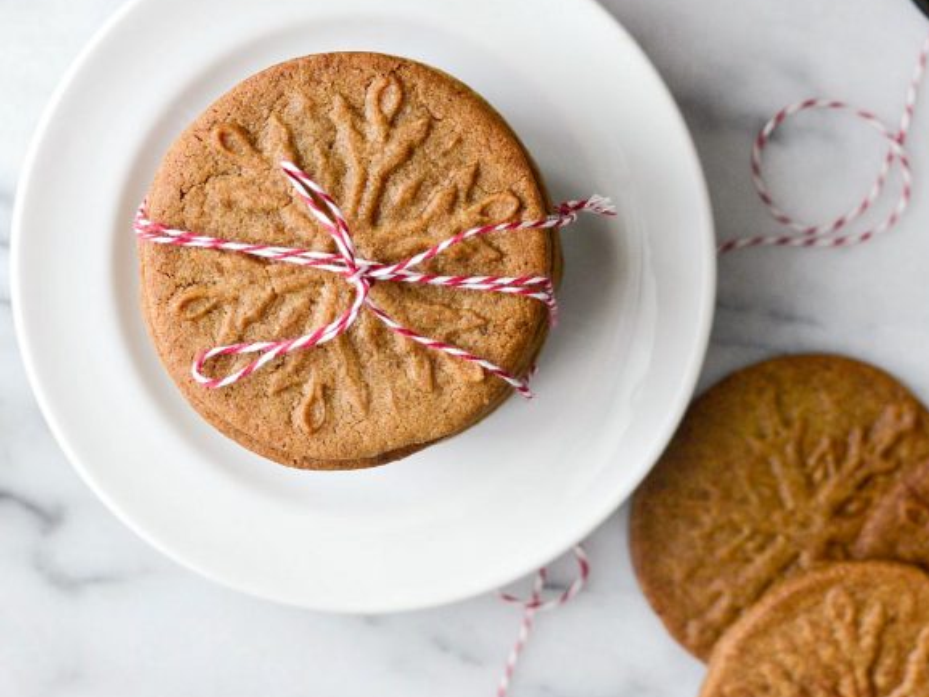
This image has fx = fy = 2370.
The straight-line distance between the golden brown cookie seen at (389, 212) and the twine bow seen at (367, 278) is 1.7 centimeters.
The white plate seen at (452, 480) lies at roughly 57.4 centimeters from the camera.
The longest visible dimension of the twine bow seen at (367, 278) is 10.5 centimeters.
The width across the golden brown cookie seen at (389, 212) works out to 9.2 centimeters.
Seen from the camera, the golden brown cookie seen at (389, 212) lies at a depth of 53.1 centimeters.
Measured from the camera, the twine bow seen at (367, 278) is 52.4 centimeters away.
